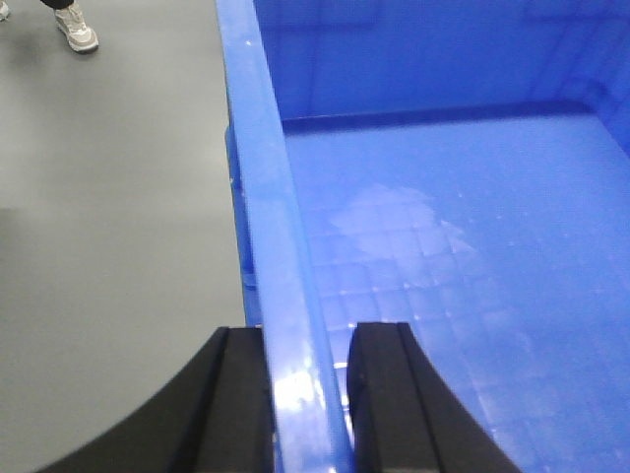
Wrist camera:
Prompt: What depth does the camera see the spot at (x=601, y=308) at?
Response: ~12.9 inches

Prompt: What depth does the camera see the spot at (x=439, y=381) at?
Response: ~3.6 inches

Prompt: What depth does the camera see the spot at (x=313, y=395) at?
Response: ~4.5 inches

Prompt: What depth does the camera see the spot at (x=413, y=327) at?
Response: ~12.0 inches

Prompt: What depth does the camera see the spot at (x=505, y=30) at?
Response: ~18.2 inches

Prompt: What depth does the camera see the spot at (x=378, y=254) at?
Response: ~13.3 inches

